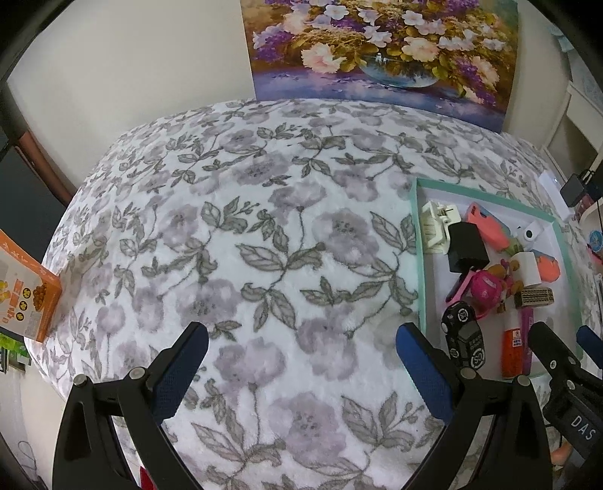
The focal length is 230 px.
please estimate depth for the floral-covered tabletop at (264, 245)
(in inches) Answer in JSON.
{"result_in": 9.9}
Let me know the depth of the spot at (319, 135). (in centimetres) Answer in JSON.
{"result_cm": 33.4}
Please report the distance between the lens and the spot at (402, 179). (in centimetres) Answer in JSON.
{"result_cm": 27.7}
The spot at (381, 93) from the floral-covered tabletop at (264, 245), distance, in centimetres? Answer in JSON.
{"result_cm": 40.6}
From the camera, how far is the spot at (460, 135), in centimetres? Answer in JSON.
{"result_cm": 32.7}
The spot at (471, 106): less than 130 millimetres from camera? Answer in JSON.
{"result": false}
